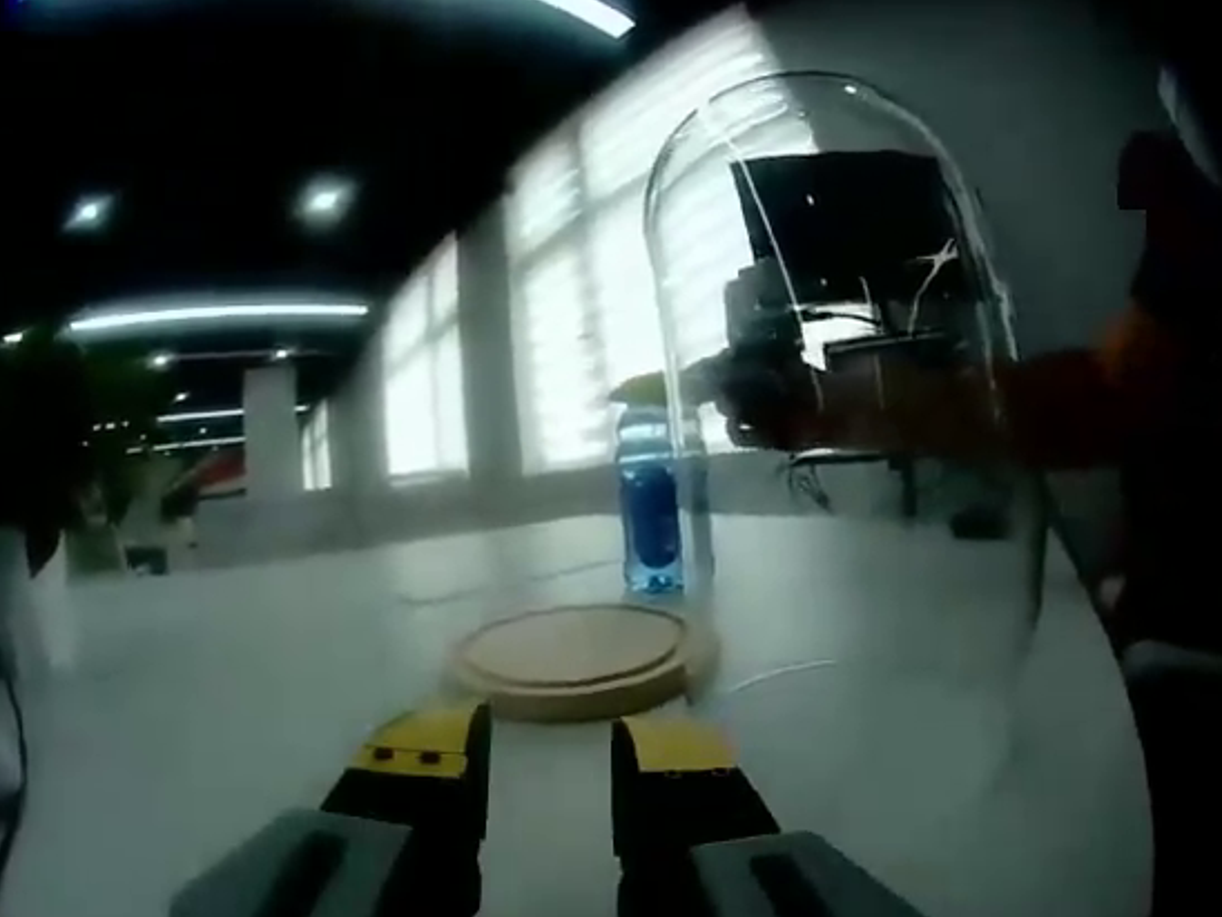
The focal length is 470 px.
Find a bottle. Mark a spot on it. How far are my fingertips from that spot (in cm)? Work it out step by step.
Where the fingertips would meet: pixel (559, 691), depth ≈ 12.4 cm
Bottle: pixel (643, 436), depth ≈ 45.3 cm
Ahead = object depth - fingertip depth = 45.3 - 12.4 = 32.9 cm
Right of the fingertips ≈ 7.5 cm
Down from the fingertips ≈ -12.1 cm
Distance = √(ahead² + right² + down²) = √(32.9² + 7.5² + (-12.1)²) = 35.8 cm
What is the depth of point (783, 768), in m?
0.151
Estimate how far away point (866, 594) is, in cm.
34.6
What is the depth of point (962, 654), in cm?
19.5
